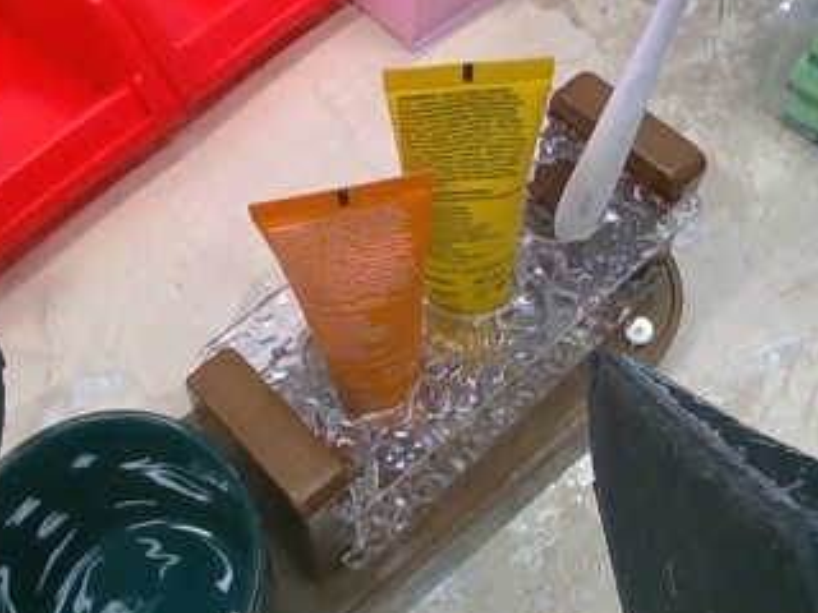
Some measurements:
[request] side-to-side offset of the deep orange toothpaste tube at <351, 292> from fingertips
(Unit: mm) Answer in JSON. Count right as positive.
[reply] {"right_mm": 10}
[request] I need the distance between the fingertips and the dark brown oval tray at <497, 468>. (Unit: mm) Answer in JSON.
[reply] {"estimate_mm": 234}
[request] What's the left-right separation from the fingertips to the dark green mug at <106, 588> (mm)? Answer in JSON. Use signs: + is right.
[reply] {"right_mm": -71}
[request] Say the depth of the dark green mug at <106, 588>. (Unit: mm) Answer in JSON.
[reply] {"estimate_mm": 329}
